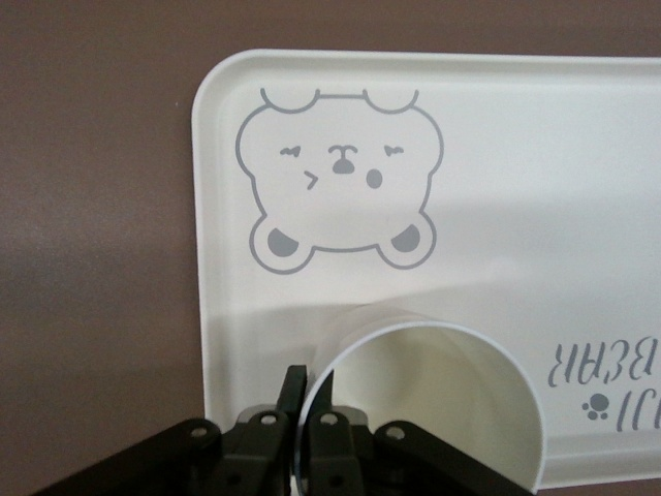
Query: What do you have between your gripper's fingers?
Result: The rim of a white cup
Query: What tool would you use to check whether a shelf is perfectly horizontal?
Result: A spirit level
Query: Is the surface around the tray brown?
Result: Yes, the surface around the tray is brown.
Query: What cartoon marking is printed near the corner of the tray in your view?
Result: A grey outline of a bear with a winking face is printed there, appearing upside down.
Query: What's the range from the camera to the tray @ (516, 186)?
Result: Close to 8.3 inches.
